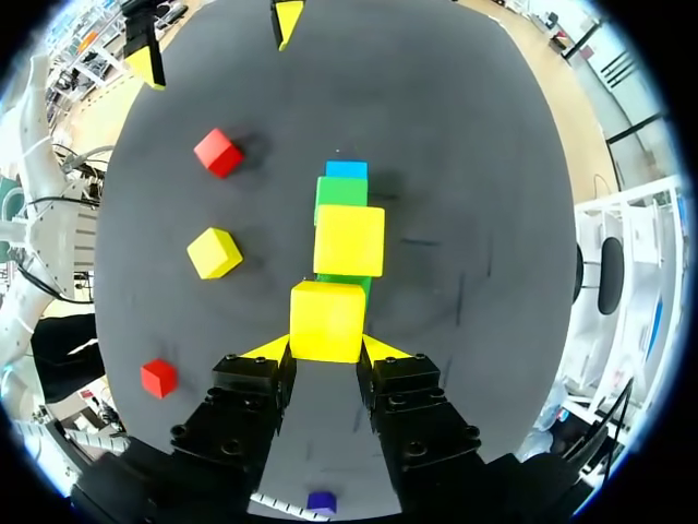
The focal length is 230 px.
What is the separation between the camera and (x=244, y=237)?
0.19 metres

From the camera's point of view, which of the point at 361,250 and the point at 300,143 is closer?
the point at 361,250

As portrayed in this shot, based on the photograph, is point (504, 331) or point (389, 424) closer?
point (389, 424)

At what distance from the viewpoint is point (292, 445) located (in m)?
0.18

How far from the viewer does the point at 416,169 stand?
7.46 inches

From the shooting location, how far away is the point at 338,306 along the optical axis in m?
0.09

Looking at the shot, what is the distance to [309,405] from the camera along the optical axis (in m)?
0.18

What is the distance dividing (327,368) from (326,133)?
8.31 inches

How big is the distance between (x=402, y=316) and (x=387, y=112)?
19.1 cm

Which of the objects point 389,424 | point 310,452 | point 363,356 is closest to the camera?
point 389,424

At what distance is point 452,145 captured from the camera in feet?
0.62

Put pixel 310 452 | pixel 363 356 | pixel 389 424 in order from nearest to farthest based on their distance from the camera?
pixel 389 424, pixel 363 356, pixel 310 452

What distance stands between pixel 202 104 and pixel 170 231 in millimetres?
156

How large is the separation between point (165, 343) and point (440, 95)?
0.41 metres

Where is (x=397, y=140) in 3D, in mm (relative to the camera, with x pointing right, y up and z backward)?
(59, 106, -191)

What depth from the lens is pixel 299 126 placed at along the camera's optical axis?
0.633 ft

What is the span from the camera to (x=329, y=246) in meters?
0.10

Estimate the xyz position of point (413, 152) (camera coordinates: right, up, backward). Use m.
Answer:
(0.074, 0.095, -0.190)

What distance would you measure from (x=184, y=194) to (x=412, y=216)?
0.22 meters

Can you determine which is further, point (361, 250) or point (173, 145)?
point (173, 145)

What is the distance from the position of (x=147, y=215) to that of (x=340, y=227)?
0.23 meters

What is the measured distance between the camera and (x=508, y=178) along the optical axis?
18.6cm

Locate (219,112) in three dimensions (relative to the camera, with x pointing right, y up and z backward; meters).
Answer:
(-0.126, 0.156, -0.196)
